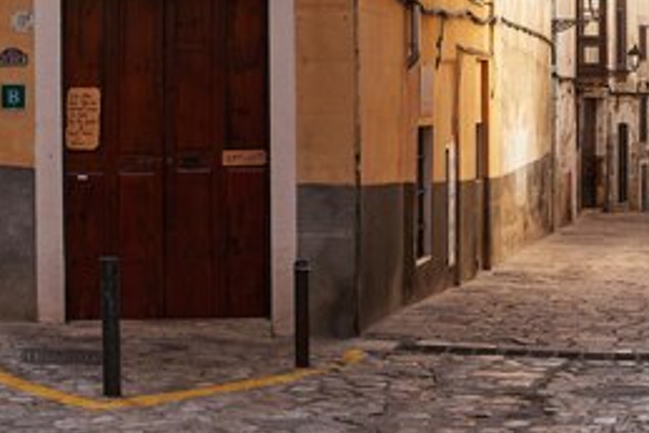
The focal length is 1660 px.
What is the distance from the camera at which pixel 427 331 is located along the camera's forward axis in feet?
43.7

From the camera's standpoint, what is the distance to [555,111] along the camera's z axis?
31.6m

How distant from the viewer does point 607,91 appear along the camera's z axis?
4010 centimetres

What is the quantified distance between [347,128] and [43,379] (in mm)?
3494

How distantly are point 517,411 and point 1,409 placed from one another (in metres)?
2.96

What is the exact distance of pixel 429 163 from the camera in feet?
54.2

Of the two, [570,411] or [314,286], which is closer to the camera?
[570,411]

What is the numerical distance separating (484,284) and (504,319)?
4.15 meters

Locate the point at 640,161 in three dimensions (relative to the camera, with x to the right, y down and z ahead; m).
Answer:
(8.36, -1.47, 44.13)

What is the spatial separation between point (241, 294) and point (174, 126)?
1423 millimetres

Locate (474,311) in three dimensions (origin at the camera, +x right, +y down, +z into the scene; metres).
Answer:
(1.36, 0.86, 15.17)

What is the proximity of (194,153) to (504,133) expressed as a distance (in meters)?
10.7

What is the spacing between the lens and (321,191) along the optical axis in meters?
12.8

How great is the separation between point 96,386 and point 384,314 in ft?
14.1

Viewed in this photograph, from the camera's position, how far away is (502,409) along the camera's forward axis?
977 centimetres

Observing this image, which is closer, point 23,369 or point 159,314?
point 23,369

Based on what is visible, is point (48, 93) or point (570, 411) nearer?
point (570, 411)

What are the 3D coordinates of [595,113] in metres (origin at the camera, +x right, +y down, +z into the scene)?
(6.50, -2.47, 39.97)

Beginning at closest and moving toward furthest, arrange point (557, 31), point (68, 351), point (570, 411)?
point (570, 411) → point (68, 351) → point (557, 31)

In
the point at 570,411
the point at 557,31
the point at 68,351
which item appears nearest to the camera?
the point at 570,411

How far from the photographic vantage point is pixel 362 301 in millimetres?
13238

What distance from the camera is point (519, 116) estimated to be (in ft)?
82.1

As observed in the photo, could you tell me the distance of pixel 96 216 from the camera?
12953 millimetres
